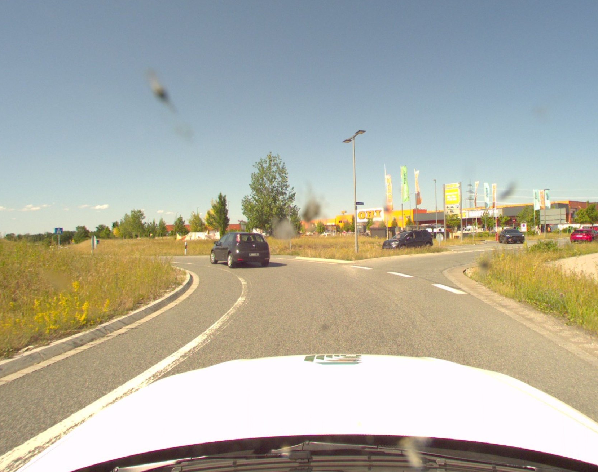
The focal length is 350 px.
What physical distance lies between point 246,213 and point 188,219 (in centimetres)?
3404

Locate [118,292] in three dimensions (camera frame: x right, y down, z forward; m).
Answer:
(-3.53, 1.08, 7.32)

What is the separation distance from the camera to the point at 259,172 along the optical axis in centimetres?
4430

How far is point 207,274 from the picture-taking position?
483 inches

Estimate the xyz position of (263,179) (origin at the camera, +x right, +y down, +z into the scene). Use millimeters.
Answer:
(-4081, -6740, 42512)

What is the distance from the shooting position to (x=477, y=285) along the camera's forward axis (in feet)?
28.6

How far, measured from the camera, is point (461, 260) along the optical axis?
17711 millimetres

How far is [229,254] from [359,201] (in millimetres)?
8772

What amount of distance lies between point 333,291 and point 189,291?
3498 millimetres

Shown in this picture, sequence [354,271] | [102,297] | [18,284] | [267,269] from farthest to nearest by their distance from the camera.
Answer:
[267,269]
[354,271]
[18,284]
[102,297]

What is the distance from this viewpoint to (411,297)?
7362mm

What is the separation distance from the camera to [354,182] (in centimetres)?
2004

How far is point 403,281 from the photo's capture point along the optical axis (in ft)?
31.2

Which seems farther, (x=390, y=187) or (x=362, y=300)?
(x=390, y=187)

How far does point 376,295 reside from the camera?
7.67 meters

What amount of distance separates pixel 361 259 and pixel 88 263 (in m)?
11.3

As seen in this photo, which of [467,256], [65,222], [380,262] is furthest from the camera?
[65,222]

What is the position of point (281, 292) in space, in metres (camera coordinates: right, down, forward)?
(-0.37, 1.31, 8.44)

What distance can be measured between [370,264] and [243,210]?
30.1 meters

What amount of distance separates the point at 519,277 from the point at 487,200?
190ft

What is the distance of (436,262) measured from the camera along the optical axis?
1641 cm

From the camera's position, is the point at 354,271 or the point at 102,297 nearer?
the point at 102,297

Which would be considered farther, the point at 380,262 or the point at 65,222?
the point at 65,222
